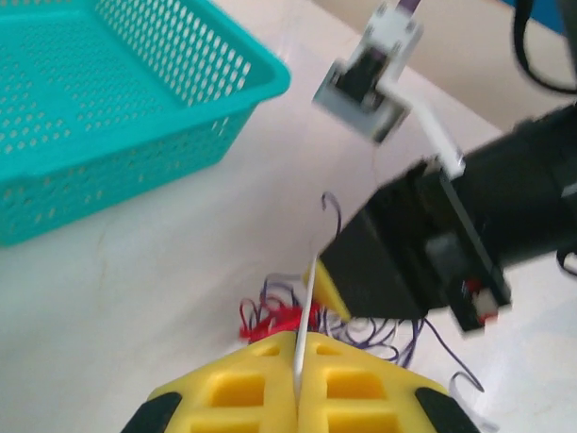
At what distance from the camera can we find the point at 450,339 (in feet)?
1.002

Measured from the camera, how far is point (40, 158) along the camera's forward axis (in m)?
0.180

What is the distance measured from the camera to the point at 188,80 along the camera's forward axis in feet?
1.194

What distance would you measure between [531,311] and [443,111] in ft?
1.034

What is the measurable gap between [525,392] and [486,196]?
0.770ft

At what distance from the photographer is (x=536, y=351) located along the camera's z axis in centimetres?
32.1

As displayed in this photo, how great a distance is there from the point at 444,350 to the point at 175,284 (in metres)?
0.218

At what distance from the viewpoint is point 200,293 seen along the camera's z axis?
272 mm

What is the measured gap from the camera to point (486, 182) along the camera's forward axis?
0.149 meters

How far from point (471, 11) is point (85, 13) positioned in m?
0.553

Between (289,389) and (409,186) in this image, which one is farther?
(409,186)

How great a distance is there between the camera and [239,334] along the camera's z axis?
261 mm

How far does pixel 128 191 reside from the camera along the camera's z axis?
28.6 centimetres

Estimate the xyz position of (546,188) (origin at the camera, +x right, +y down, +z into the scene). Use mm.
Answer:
(98, -11, 138)

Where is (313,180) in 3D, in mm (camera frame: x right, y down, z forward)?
(25, -36, 377)

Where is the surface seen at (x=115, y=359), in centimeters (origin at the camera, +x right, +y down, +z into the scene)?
(-10.8, 8.9, 23.1)

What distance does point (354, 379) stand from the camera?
7.2 cm

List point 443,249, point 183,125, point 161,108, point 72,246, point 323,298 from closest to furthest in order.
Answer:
point 443,249 → point 323,298 → point 183,125 → point 72,246 → point 161,108

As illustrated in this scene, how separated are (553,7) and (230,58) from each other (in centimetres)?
48.4

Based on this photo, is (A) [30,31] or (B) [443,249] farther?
(A) [30,31]

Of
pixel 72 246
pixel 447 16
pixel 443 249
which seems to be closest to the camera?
pixel 443 249

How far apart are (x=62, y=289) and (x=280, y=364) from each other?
0.230 m

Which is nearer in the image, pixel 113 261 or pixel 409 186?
pixel 409 186
